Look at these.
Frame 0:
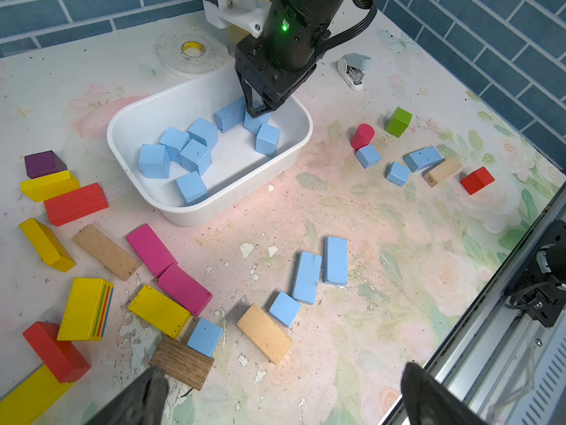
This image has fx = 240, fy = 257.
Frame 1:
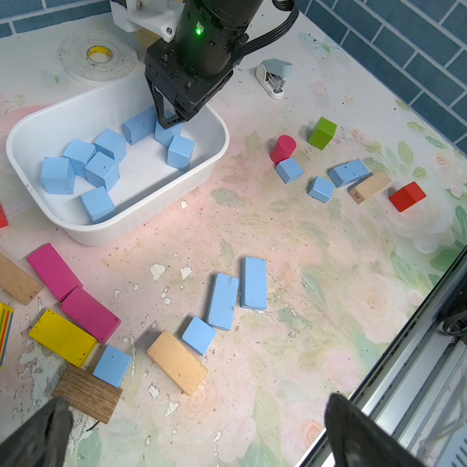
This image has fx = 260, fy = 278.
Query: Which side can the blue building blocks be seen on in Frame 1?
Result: left
